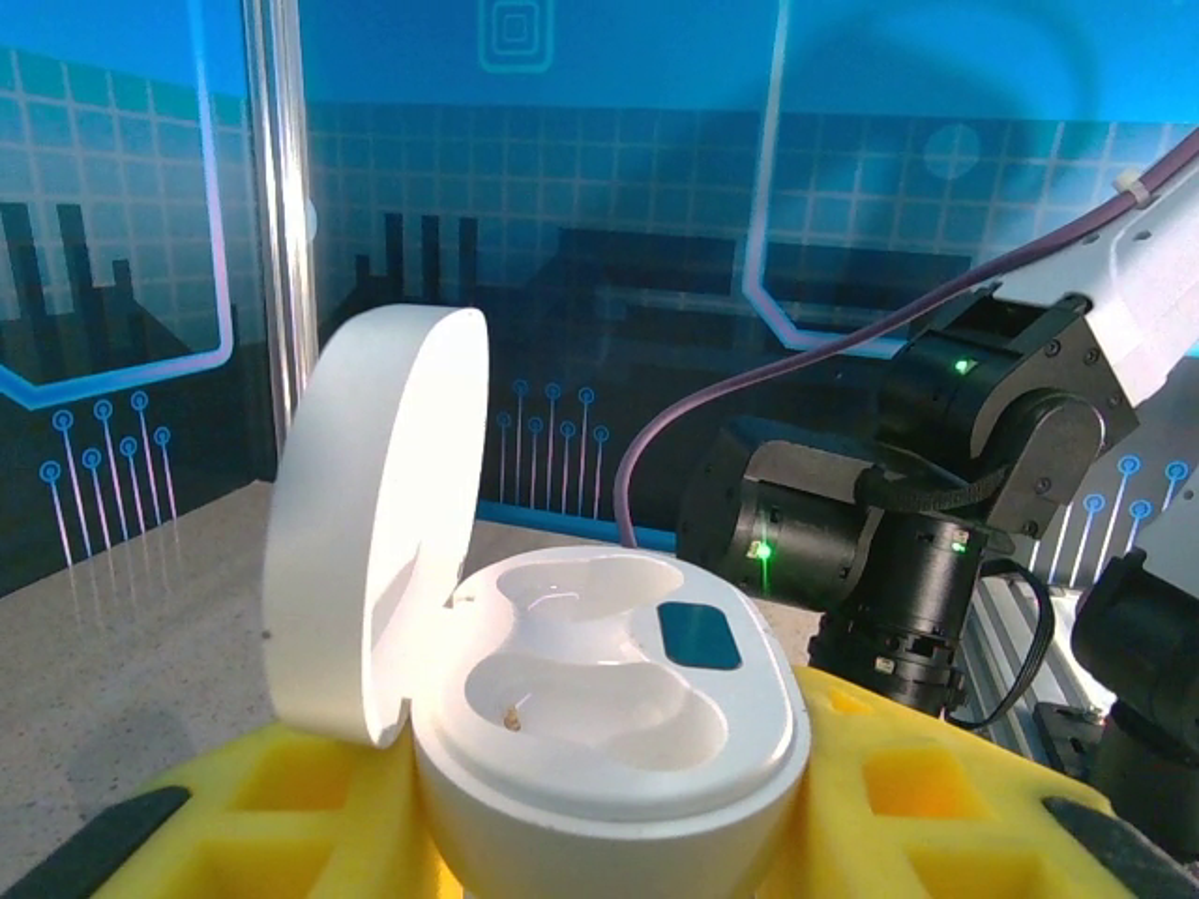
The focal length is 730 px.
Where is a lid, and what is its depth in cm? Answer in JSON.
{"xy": [377, 486], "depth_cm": 5.1}
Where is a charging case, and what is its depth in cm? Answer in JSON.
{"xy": [596, 697], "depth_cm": 6.8}
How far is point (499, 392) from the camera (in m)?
0.791
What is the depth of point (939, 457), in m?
0.292
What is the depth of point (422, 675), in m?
0.071
